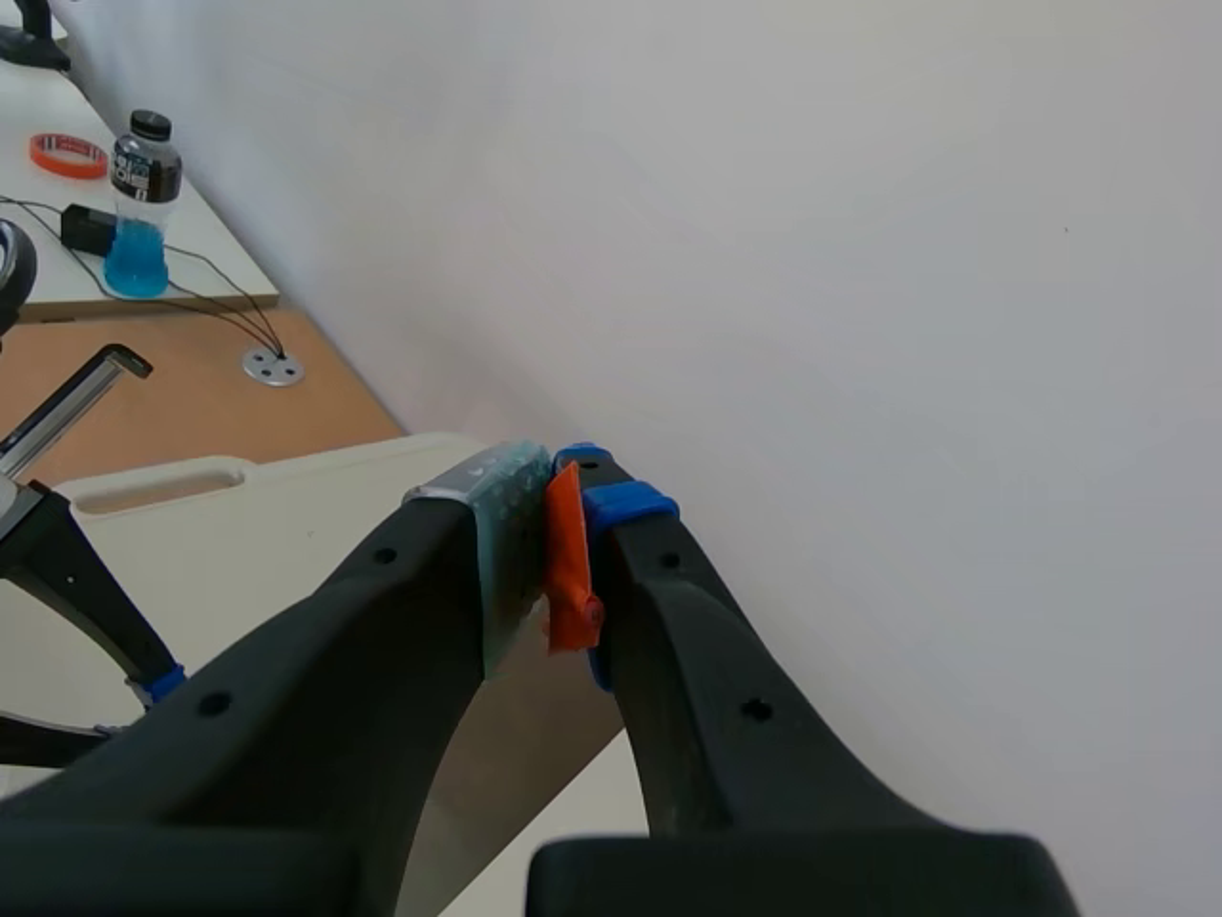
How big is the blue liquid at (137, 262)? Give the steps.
Real size ≈ 9.2 cm
Opposite edges: (137, 220), (137, 297)
Apparent size = 297 − 220 = 77 px
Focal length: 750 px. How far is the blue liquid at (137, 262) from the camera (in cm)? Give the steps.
Distance = focal length × real size / apparent size = 750 × 9.2 / 77 = 89.6 cm
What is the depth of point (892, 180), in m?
0.548
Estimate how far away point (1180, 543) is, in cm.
48.8
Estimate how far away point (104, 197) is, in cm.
102.3
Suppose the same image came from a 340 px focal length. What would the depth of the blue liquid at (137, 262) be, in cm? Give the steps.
Distance = focal length × real size / apparent size = 340 × 9.2 / 77 = 40.6 cm
